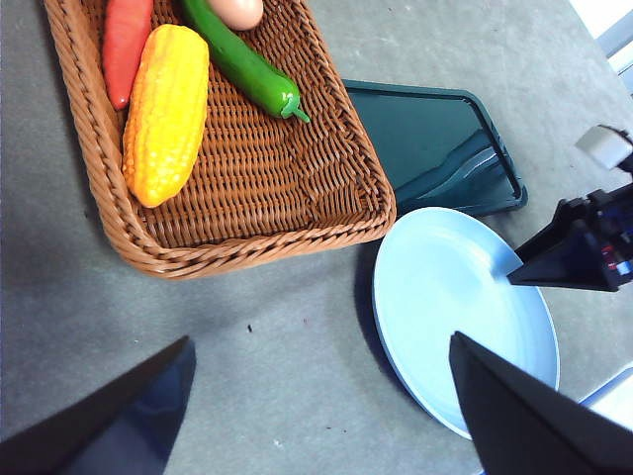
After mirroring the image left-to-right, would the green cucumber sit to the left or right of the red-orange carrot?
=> left
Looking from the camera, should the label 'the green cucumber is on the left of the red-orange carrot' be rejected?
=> yes
